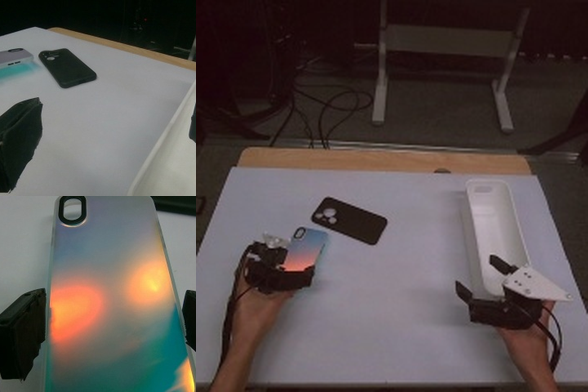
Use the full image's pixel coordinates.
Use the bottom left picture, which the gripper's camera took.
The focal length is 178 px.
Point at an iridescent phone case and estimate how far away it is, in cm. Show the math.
Pixel: (117, 303)
Edges: (49, 294), (176, 294)
Size in the image = 176 - 49 = 127 px
Actual size ~ 6.5 cm
Distance from the camera = focal length * actual size / size in the image = 178 * 6.5 / 127 = 9.1 cm
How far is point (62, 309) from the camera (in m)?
0.085
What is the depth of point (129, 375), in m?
0.076
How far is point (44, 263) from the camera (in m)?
0.142
